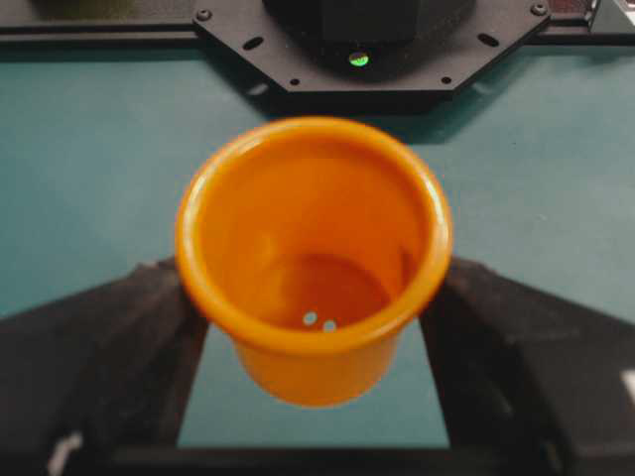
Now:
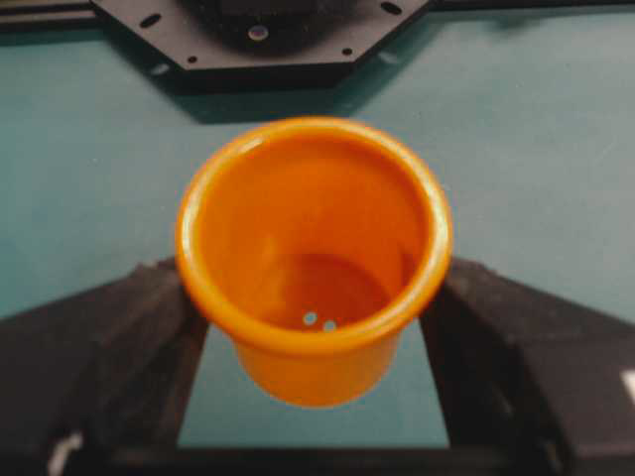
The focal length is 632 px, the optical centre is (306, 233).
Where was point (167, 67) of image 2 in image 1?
[265, 88]
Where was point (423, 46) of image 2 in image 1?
[516, 78]
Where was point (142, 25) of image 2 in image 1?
[245, 47]
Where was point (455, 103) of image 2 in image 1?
[551, 136]
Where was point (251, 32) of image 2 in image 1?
[351, 57]
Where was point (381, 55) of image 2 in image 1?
[475, 85]
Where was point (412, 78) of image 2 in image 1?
[507, 109]
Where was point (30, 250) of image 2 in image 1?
[136, 256]
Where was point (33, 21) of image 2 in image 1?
[137, 38]
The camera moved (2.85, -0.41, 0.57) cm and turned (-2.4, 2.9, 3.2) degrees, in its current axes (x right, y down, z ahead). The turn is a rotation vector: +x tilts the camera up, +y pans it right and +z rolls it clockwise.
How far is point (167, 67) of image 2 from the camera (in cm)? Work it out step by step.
In image 1: (265, 88)
Lens distortion: small
With the camera's turn undone = (265, 88) rotated by (2.4, -2.9, -3.2) degrees = (223, 63)
Disparity in x = 223 − 167 = 56 px
Pixels from centre = 223 − 306 = -83 px
Depth = (focal length × move right − pixels from centre × move ahead) / disparity = (632 × 2.85 − (-83) × 0.57) / 56 = (1801.2 − (-47.31)) / 56 = 1848.51 / 56 = 33.0 cm
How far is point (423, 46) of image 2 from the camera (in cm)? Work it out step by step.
In image 1: (516, 78)
Lens distortion: small
With the camera's turn undone = (516, 78) rotated by (2.4, -2.9, -3.2) degrees = (474, 42)
Disparity in x = 474 − 423 = 51 px
Pixels from centre = 474 − 306 = 168 px
Depth = (focal length × move right − pixels from centre × move ahead) / disparity = (632 × 2.85 − 168 × 0.57) / 51 = (1801.2 − 95.76) / 51 = 1705.44 / 51 = 33.4 cm
